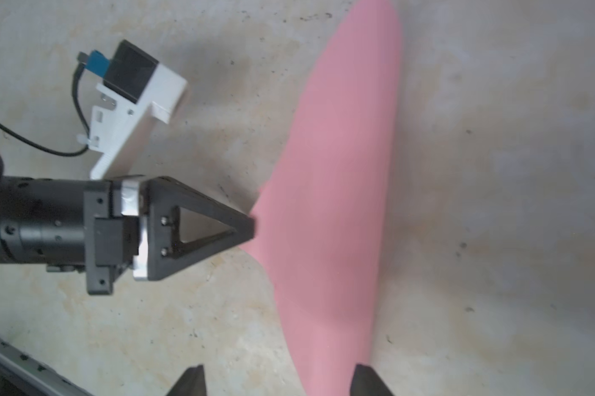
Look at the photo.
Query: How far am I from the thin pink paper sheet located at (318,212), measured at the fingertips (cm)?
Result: Around 13.3 cm
